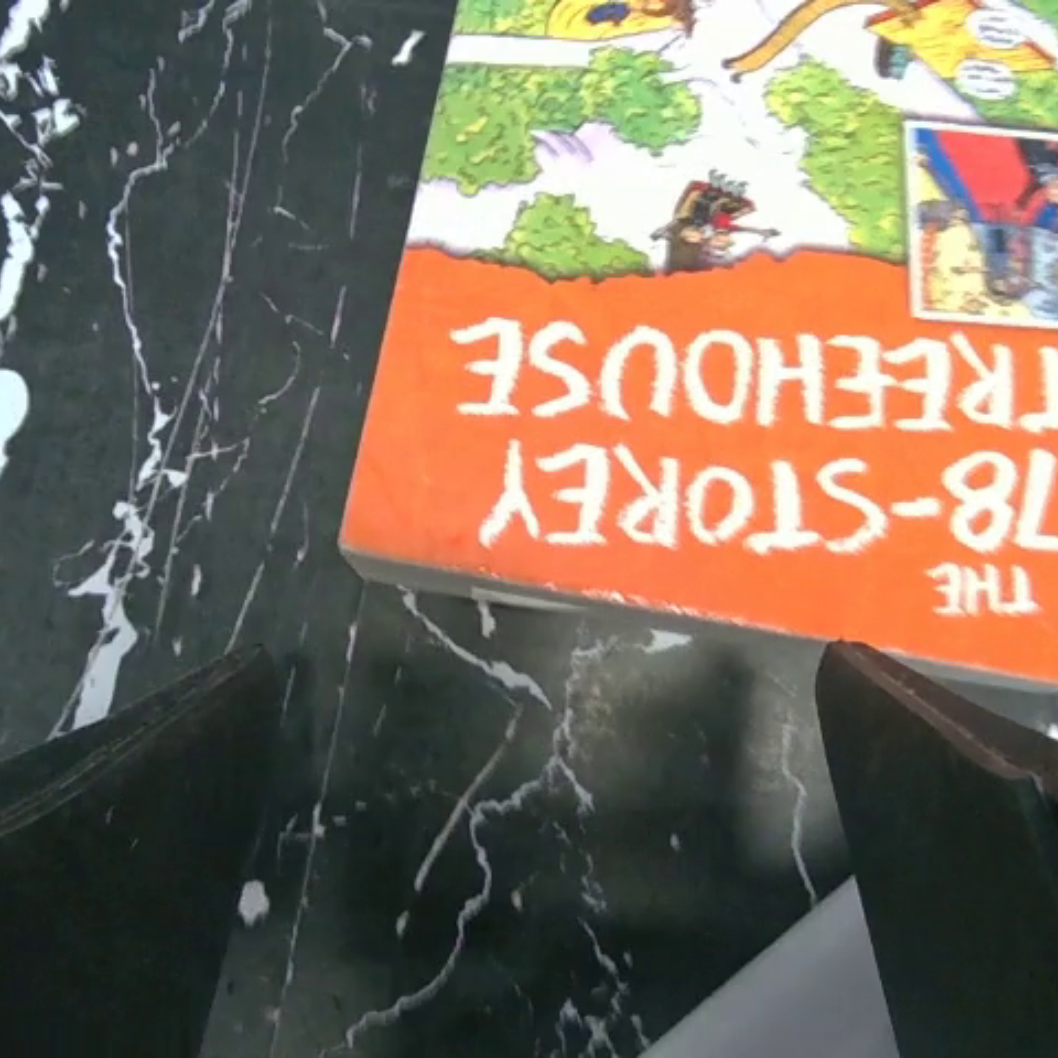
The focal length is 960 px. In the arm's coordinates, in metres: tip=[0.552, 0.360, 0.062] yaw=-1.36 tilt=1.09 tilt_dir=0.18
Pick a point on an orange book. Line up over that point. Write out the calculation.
Orange book: at (774, 331)
Going straight down, the gripper lands at: (511, 665)
Offset right in the picture ≈ 0.044 m
Offset up in the picture ≈ 0.054 m
Picture right, in the arm's axes = (cos(yaw), sin(yaw)) = (cos(-1.36), sin(-1.36)) = (0.209, -0.978)
Picture up, in the arm's axes = (-sin(yaw), cos(yaw)) = (0.978, 0.209)
Move = offset right · picture right + offset up · picture up = 0.044 · (0.209, -0.978) + 0.054 · (0.978, 0.209) = (0.062, -0.032) m
New position = tip + move = (0.552, 0.360) + (0.062, -0.032) = (0.614, 0.328) m
Distance to move = √(0.062² + (-0.032)²) = 0.070 m
Already lined up (within 0.02 m)? 0.070 ≥ 0.02, so no
